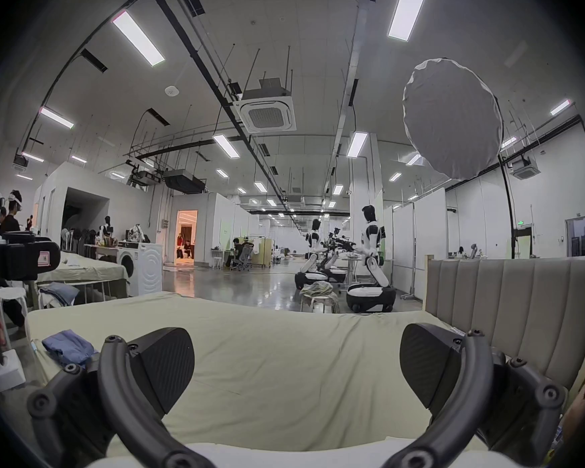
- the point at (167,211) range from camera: 7.3m
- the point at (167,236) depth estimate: 7.3m
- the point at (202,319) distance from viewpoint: 0.9m
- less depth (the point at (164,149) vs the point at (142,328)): the point at (142,328)
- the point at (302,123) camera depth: 6.0m
